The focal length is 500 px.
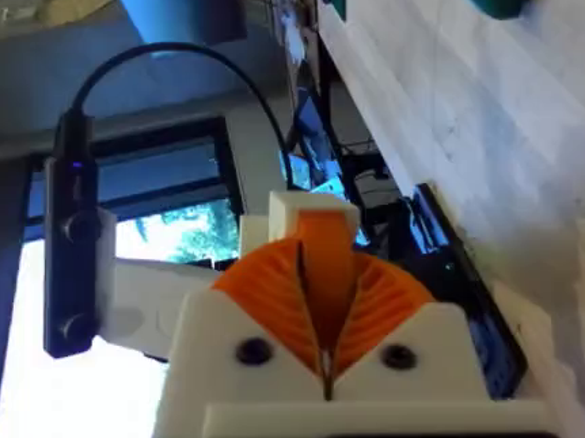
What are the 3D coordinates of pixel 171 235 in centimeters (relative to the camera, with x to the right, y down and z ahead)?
(-76.8, 10.3, 321.8)

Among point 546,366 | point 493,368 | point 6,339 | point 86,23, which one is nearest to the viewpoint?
point 546,366

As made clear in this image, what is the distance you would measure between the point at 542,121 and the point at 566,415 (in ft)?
0.65

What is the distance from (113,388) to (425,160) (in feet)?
7.87

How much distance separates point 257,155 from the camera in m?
3.27

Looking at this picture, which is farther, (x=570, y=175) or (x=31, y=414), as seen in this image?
(x=31, y=414)

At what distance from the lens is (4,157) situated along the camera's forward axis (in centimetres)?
352.2

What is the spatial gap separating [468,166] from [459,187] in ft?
0.11

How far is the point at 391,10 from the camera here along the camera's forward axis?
1.636 ft

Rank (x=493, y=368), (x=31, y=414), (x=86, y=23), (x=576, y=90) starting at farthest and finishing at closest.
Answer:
(x=86, y=23)
(x=31, y=414)
(x=493, y=368)
(x=576, y=90)

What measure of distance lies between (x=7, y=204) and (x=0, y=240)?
293 mm

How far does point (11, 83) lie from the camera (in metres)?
3.29

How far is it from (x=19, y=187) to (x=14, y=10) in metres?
1.10

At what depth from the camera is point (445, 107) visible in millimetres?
416

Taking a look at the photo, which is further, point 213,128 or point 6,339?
point 213,128

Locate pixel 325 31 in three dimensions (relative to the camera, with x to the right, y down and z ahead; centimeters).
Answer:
(5.6, -32.2, 84.6)

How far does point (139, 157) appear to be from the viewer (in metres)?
3.45

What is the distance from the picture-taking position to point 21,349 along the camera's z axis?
8.605 feet

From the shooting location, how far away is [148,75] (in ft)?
10.96

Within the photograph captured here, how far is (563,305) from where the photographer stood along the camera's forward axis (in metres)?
0.30

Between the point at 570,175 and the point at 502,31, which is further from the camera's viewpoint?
the point at 502,31

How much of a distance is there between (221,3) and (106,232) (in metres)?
1.33

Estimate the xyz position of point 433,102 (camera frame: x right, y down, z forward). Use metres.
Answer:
(0.127, -0.106, 0.441)
